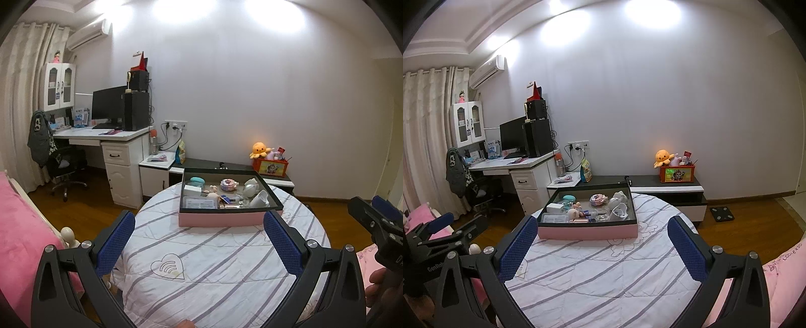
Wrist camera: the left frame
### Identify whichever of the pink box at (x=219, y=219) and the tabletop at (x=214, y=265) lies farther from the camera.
the pink box

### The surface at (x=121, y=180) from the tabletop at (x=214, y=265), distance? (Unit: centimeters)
~126.1 cm

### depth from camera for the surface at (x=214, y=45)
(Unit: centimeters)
~120.0 cm

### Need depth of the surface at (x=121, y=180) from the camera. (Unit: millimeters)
~1292 mm

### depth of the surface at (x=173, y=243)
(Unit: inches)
~12.1 in

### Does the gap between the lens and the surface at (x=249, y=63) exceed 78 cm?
yes

